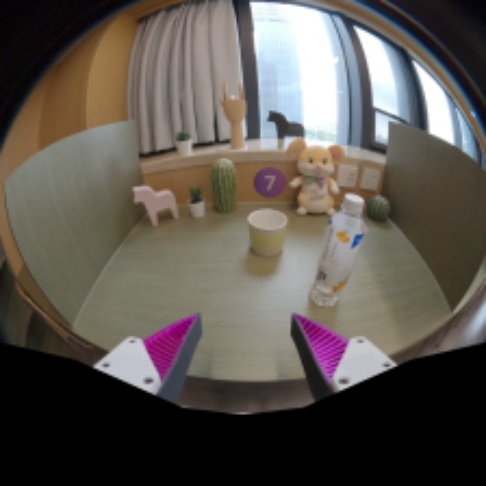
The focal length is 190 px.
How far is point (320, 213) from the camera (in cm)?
62.8
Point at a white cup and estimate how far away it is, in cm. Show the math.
Location: (261, 241)
Edge pixels: (250, 232), (285, 232)
Apparent span = 285 − 250 = 35 px
True span ≈ 7.8 cm
Depth = focal length × true span / apparent span = 190 × 7.8 / 35 = 42.3 cm
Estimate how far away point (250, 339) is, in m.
0.292
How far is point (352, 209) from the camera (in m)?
0.227
